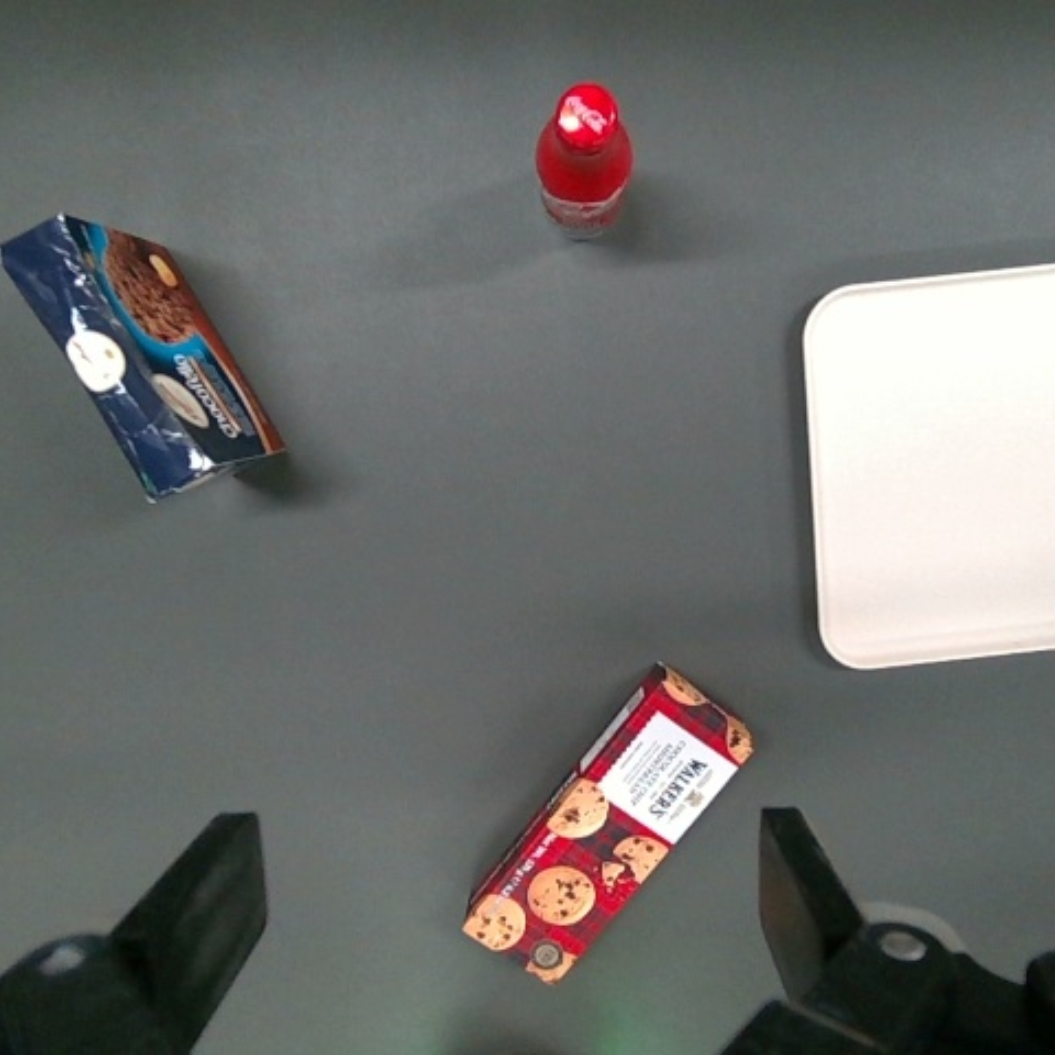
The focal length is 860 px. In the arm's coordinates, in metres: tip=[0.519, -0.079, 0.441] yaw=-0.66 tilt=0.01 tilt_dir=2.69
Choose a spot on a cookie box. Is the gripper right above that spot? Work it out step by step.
Cookie box: pixel (671, 748)
Spot straight below the gripper: (546, 522)
Gap right in the picture ≈ 0.075 m
Gap up in the picture ≈ -0.138 m
Picture right, in the arm's axes = (cos(yaw), sin(yaw)) = (cos(-0.66), sin(-0.66)) = (0.790, -0.613)
Picture up, in the arm's axes = (-sin(yaw), cos(yaw)) = (0.613, 0.790)
Move = gap right × picture right + gap up × picture up = 0.075 × (0.790, -0.613) + (-0.138) × (0.613, 0.790) = (-0.025, -0.155) m
Goal = tip + move = (0.519, -0.079) + (-0.025, -0.155) = (0.494, -0.234) m
Distance to move = √((-0.025)² + (-0.155)²) = 0.157 m
Lined up (within 0.02 m)? 0.157 ≥ 0.02, so no
